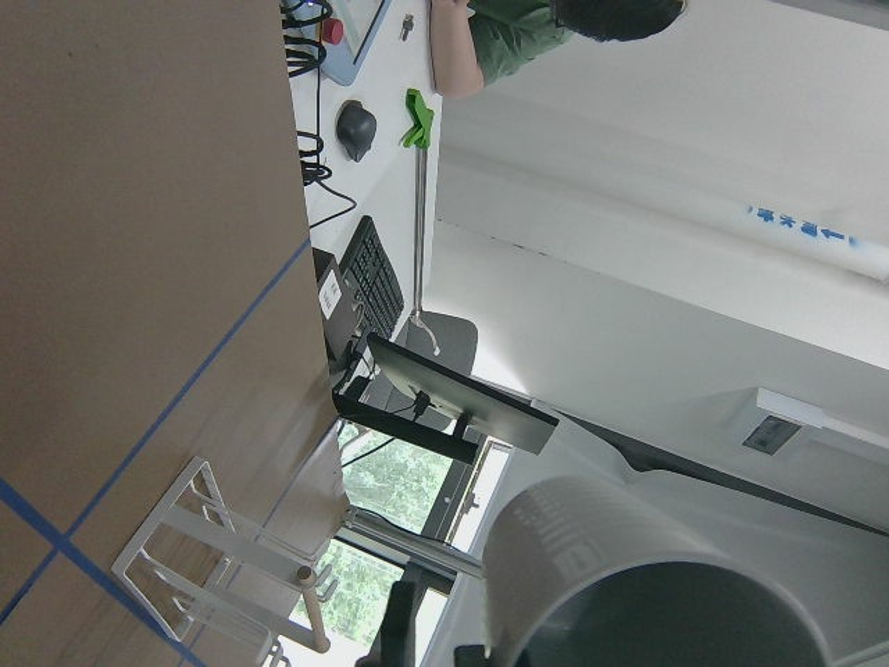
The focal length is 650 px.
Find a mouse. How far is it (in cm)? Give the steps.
Pixel: (356, 124)
Edges: (339, 114), (370, 145)
Span in pixels = sqrt((370 - 339)^2 + (145 - 114)^2) = 44 px
True span ≈ 6.7 cm
Distance from the camera = focal length * true span / span in pixels = 650 * 6.7 / 44 = 99.0 cm
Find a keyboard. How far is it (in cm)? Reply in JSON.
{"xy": [366, 267], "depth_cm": 122.2}
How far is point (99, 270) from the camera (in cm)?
45.2
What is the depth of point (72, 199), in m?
0.409
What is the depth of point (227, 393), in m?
0.694
